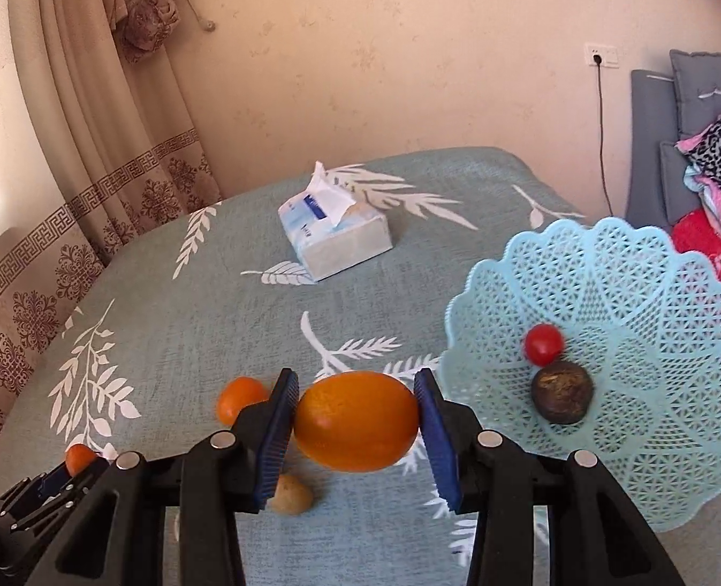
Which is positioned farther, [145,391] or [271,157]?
[271,157]

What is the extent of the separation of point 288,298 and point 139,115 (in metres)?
0.733

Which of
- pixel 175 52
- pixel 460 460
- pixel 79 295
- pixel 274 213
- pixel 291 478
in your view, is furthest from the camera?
pixel 175 52

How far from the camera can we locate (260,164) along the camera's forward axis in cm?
106.3

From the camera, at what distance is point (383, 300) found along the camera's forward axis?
28.7cm

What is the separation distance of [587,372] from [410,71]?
3.413 feet

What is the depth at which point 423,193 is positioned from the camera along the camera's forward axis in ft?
1.368

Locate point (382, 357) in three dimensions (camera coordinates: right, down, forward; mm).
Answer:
(17, 48, 245)

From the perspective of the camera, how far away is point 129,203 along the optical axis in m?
0.663

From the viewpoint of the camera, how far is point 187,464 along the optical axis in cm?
6.2

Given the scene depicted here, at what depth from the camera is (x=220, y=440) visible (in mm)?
73

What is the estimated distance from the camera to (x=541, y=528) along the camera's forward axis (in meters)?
0.124

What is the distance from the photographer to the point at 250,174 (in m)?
1.085

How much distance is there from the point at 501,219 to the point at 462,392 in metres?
0.239

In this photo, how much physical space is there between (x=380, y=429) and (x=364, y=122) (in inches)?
42.22

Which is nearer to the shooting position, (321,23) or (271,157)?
(321,23)

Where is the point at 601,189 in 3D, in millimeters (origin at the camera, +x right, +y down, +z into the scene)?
(1046, -446, 1093)

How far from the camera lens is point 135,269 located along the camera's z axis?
1.542 feet

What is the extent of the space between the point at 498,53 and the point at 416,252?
985mm

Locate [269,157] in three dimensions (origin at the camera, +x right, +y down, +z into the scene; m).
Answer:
(-0.315, -0.472, 1.051)

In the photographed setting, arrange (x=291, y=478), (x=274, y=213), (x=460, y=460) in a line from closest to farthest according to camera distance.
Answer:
(x=460, y=460)
(x=291, y=478)
(x=274, y=213)

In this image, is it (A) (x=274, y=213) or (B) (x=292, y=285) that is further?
(A) (x=274, y=213)

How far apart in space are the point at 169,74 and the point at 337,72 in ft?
1.853
